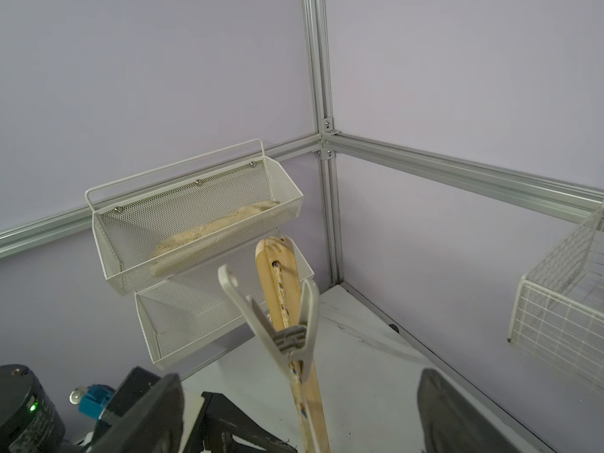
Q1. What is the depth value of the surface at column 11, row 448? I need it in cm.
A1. About 16.2 centimeters from the camera.

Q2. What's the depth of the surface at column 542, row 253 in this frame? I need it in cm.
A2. Roughly 38.3 centimeters.

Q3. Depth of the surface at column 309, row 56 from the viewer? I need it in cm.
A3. Depth: 60.3 centimeters.

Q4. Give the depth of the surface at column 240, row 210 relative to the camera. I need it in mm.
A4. 593 millimeters or so.

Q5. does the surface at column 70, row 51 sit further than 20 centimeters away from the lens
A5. yes

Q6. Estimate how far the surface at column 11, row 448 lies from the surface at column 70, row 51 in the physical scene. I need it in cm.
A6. About 46.1 centimeters.

